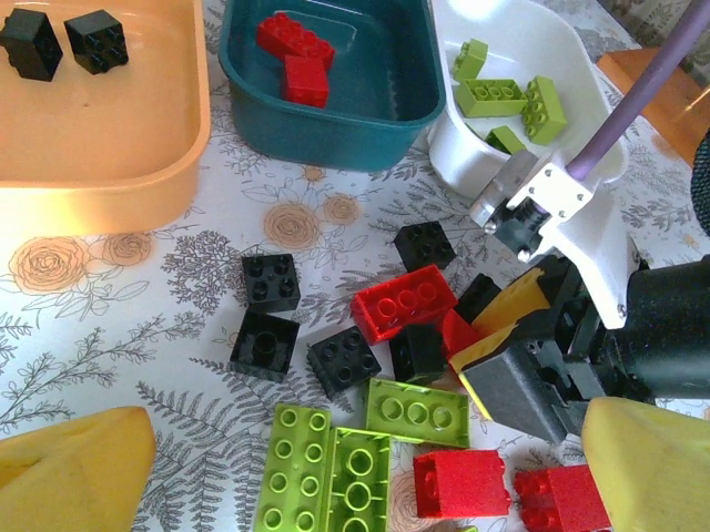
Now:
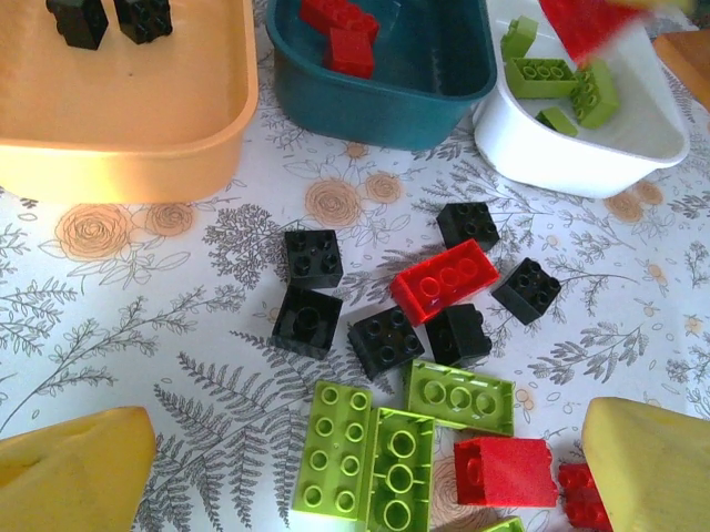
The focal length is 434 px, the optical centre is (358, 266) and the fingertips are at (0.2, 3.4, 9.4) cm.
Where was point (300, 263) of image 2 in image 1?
[257, 288]
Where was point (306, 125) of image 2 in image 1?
[264, 151]
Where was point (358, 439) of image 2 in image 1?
[317, 459]
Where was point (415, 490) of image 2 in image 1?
[374, 506]
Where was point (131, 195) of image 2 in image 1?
[88, 228]
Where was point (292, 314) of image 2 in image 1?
[251, 338]
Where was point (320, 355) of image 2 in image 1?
[279, 377]
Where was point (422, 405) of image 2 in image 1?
[380, 422]
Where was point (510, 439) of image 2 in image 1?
[464, 451]
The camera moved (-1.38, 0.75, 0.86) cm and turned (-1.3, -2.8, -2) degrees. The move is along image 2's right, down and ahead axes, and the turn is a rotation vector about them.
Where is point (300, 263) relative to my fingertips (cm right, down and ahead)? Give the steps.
In image 1: (257, 288)
Lens distortion: small
With the camera's turn undone = (257, 288) rotated by (1.3, 2.8, 2) degrees = (279, 275)
Parallax in x = 279 − 300 = -21 px
Pixels from centre = 279 − 358 = -79 px
Depth = (focal length × move right − pixels from centre × move ahead) ÷ parallax = (434 × (-1.38) − (-79) × 0.86) ÷ (-21) = (-598.92 − (-67.94)) ÷ (-21) = -530.98 ÷ (-21) = 25.3 cm
Right of the camera = (x − centre x) × depth ÷ focal length = (300 − 358) × 25.3 ÷ 434 = -3.4 cm
Down from the camera = (y − centre y) × depth ÷ focal length = (263 − 266) × 25.3 ÷ 434 = -0.2 cm
From the fingertips = (right, down, depth) − fingertips = (-3.4, -0.2, 25.3) − (0.2, 3.4, 9.4) = (-3.6, -3.6, 15.9) cm
Between the fingers? no
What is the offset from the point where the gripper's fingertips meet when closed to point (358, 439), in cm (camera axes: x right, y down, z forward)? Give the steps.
In image 1: (317, 459)
Lens distortion: small
With the camera's turn undone = (317, 459) rotated by (1.3, 2.8, 2) degrees = (332, 445)
Parallax in x = 332 − 358 = -26 px
Pixels from centre = 332 − 358 = -26 px
Depth = (focal length × move right − pixels from centre × move ahead) ÷ parallax = (434 × (-1.38) − (-26) × 0.86) ÷ (-26) = (-598.92 − (-22.36)) ÷ (-26) = -576.56 ÷ (-26) = 22.2 cm
Right of the camera = (x − centre x) × depth ÷ focal length = (358 − 358) × 22.2 ÷ 434 = 0.0 cm
Down from the camera = (y − centre y) × depth ÷ focal length = (439 − 266) × 22.2 ÷ 434 = 8.8 cm
From the fingertips = (right, down, depth) − fingertips = (0.0, 8.8, 22.2) − (0.2, 3.4, 9.4) = (-0.2, 5.4, 12.8) cm
Between the fingers? no
